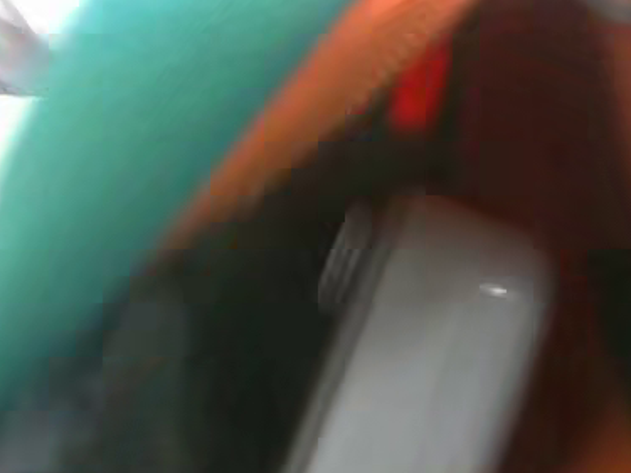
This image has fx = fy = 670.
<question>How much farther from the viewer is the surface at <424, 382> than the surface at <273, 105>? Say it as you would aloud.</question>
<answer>three centimetres</answer>
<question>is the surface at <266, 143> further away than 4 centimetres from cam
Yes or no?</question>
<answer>yes</answer>
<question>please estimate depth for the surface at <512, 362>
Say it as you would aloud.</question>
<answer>nine centimetres</answer>
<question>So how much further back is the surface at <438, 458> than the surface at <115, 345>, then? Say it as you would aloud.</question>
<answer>three centimetres</answer>
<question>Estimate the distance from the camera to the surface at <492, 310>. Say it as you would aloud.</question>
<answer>nine centimetres</answer>
